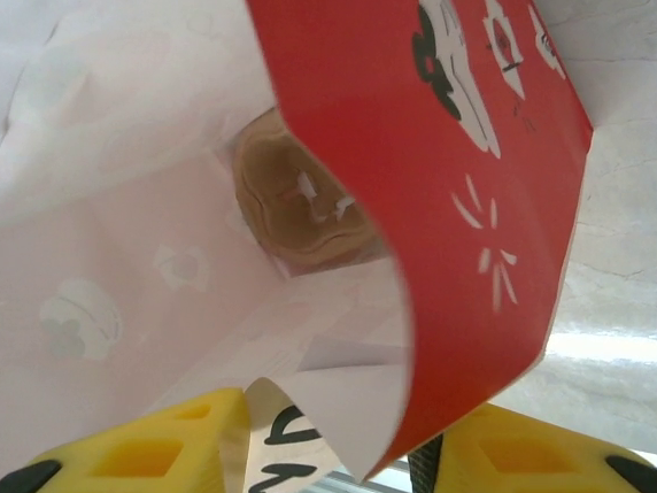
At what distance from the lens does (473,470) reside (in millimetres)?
61

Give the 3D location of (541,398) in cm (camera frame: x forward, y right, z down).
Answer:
(30.5, 14.4, 10.2)

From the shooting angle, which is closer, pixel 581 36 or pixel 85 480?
pixel 85 480

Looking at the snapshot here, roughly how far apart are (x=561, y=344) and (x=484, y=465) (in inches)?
10.37

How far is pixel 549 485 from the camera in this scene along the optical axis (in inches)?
2.31

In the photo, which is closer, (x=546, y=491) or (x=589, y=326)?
(x=546, y=491)

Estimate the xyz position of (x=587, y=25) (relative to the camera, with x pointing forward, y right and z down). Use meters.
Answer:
(0.244, 0.141, -0.120)

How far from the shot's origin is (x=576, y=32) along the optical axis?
24.8 centimetres

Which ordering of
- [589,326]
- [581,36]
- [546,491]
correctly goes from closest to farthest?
[546,491], [581,36], [589,326]

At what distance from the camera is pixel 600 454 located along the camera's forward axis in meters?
0.064

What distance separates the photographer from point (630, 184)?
0.251 metres

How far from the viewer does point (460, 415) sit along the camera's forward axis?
0.075 m

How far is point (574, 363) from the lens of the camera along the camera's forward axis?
0.948ft

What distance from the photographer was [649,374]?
0.876ft

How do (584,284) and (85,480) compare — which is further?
(584,284)

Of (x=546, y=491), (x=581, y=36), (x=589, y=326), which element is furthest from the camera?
(x=589, y=326)

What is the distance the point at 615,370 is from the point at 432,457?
26.0 centimetres

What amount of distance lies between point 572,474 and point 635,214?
24.3 centimetres

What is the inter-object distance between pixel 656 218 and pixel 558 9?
12.8cm

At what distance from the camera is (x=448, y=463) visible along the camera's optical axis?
0.217ft

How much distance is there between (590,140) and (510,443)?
0.762 feet

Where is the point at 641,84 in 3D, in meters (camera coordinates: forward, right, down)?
(0.238, 0.166, -0.086)

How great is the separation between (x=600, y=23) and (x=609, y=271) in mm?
139
